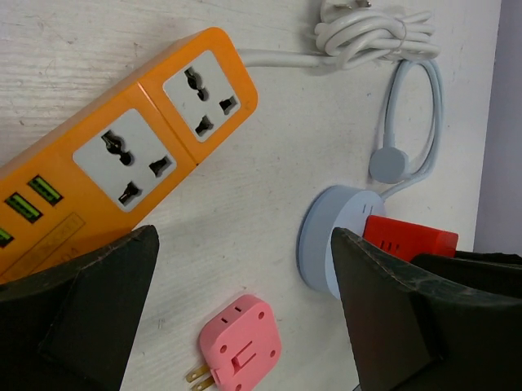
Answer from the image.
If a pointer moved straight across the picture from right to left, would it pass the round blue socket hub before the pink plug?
Yes.
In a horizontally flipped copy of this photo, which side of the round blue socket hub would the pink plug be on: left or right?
Right.
